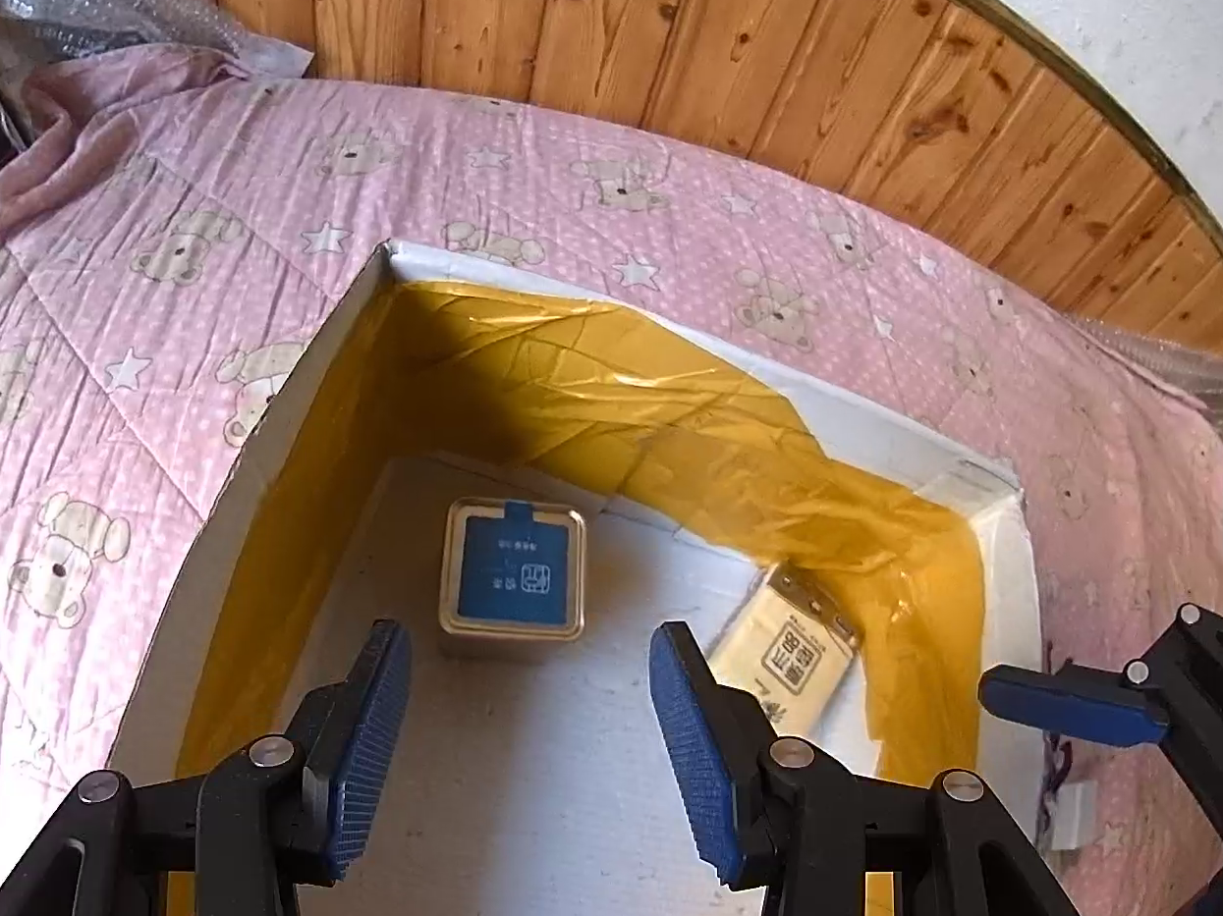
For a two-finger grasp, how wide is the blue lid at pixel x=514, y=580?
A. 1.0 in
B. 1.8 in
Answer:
B
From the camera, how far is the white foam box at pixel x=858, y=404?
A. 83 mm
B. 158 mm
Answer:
B
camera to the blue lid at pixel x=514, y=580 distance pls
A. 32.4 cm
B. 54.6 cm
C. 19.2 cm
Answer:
C
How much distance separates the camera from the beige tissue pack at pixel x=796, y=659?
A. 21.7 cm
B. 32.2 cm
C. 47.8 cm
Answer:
A
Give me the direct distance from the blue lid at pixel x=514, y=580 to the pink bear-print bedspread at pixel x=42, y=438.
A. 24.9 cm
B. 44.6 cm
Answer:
A
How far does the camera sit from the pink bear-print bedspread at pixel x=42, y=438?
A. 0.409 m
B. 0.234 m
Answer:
B
